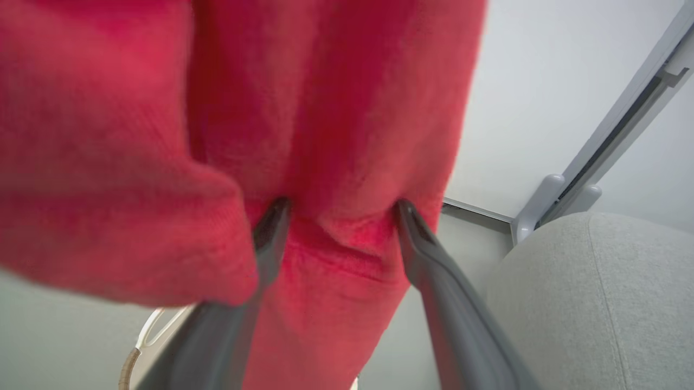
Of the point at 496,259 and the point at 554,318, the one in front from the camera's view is the point at 554,318.
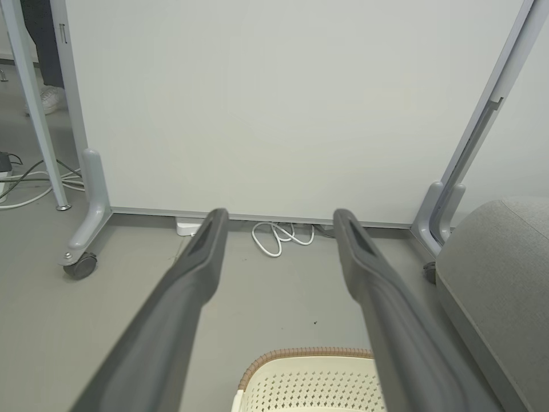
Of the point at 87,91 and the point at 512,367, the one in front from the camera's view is the point at 512,367.
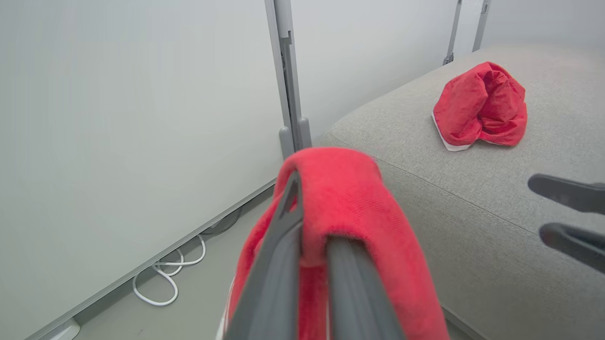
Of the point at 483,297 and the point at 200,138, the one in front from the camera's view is the point at 483,297.
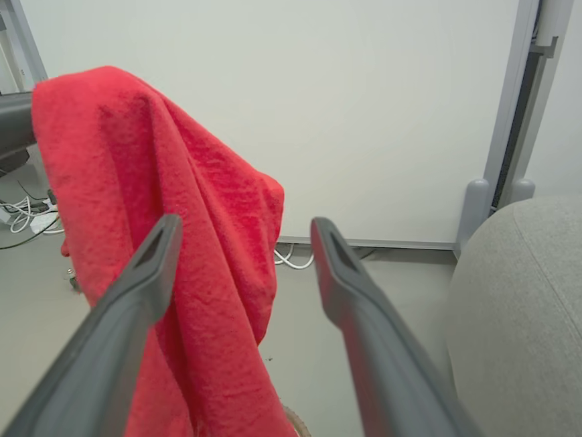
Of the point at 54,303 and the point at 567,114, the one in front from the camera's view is the point at 567,114.
